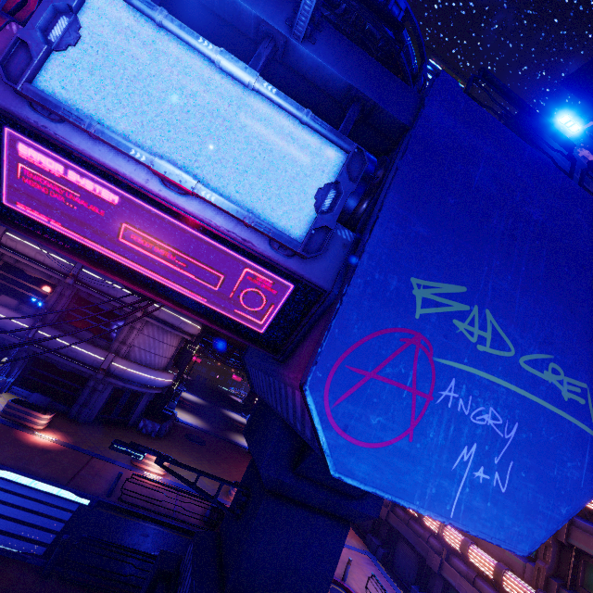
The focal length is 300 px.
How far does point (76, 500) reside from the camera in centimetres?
1270

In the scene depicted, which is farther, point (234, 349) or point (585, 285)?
point (234, 349)

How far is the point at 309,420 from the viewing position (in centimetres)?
382

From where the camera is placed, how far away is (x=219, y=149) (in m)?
3.46

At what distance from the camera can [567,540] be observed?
40.9ft

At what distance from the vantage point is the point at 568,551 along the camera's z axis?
41.3 feet

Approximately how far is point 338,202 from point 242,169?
1.23 meters

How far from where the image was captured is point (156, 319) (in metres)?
21.8

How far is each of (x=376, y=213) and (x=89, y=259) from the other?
402 cm

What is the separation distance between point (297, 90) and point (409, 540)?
24.5 m

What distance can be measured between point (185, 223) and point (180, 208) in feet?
0.69

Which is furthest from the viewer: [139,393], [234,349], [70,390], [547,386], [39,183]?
[234,349]

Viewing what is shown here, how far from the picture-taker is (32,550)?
31.8 feet

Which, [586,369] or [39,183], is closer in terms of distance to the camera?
[39,183]

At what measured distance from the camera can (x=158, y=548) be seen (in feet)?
40.5

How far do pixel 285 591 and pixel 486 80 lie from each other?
35.3ft

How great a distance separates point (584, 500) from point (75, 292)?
25867mm

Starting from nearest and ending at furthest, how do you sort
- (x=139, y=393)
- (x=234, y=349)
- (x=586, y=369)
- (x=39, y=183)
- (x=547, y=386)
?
(x=39, y=183), (x=547, y=386), (x=586, y=369), (x=139, y=393), (x=234, y=349)

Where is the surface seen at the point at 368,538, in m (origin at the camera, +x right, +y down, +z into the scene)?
(5.24, 17.68, 21.64)

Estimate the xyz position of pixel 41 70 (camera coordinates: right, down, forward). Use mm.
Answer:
(-2635, -2329, 3061)

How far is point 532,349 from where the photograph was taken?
4.55 m

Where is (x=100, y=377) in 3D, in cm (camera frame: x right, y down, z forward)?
(-1314, 543, 1988)

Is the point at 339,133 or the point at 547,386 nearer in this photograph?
the point at 339,133
